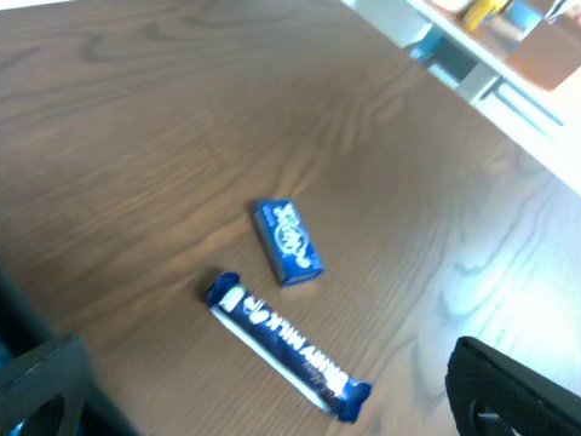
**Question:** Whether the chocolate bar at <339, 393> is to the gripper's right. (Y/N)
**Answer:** Y

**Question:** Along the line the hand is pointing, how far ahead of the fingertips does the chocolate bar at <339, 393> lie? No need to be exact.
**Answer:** Estimated 13 centimeters.

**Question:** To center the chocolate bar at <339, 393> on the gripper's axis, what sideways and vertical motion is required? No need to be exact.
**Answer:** Go 5 centimeters to the right and 17 centimeters down.

